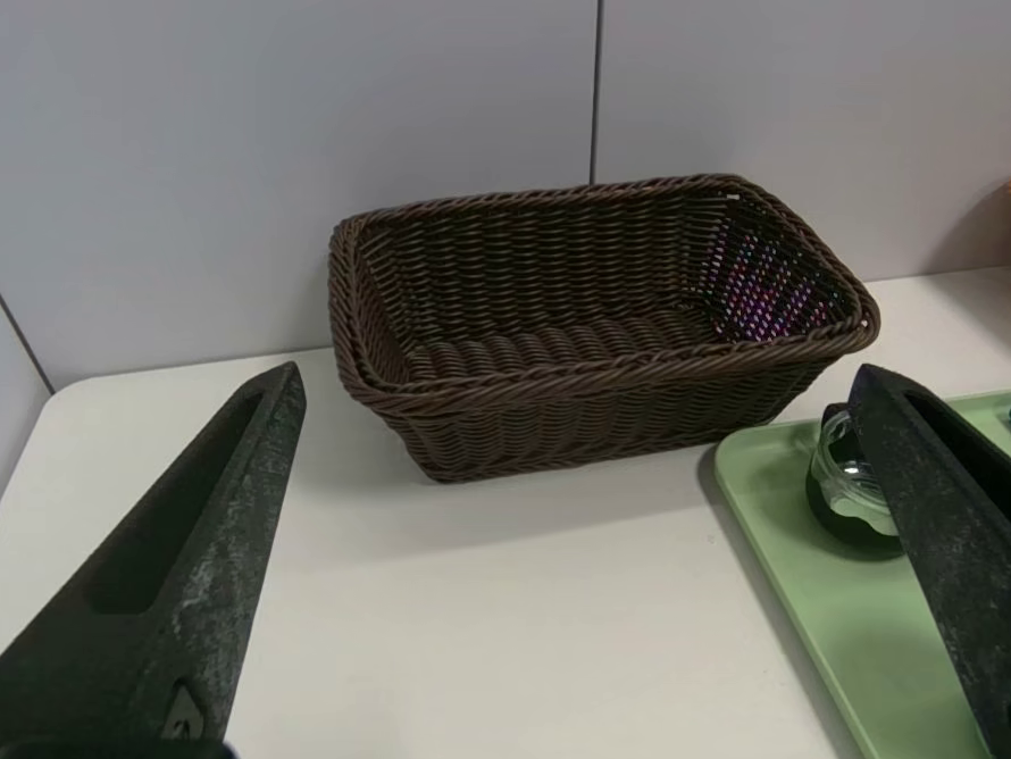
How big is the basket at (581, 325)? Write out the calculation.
Real span ≈ 29.2 cm
Edge pixels: (336, 355), (861, 285)
Span in the image = sqrt((861 - 336)^2 + (355 - 285)^2) = 530 px
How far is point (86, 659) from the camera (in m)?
0.068
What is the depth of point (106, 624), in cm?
7.1
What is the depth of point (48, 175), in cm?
43.6
